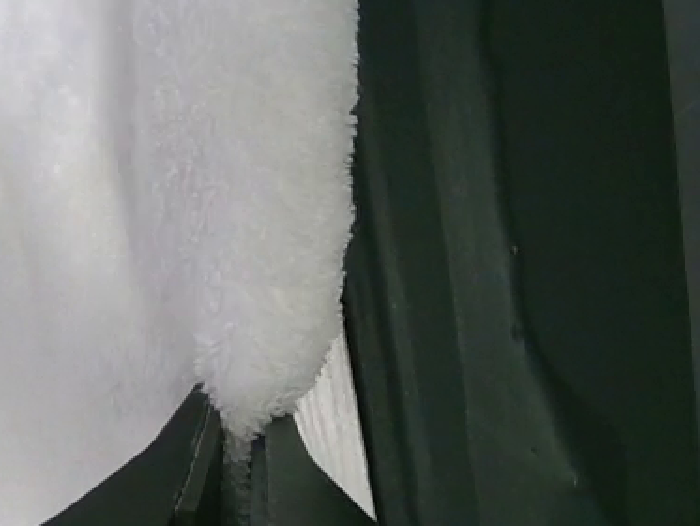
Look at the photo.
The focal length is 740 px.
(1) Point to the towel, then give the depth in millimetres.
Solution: (6, 185), 207 millimeters
